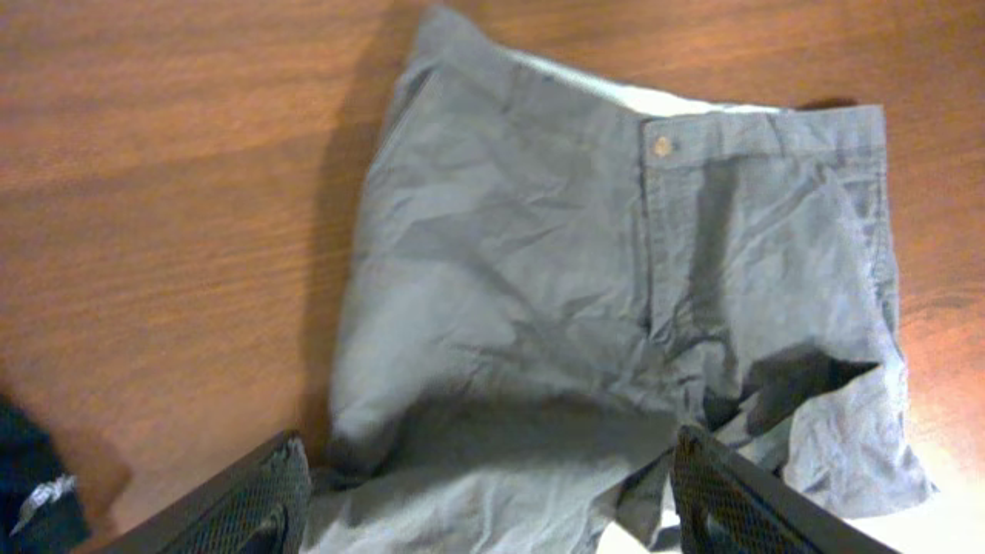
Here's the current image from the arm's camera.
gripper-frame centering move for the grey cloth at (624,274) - right: 102 mm, then down: 98 mm
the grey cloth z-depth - 392 mm
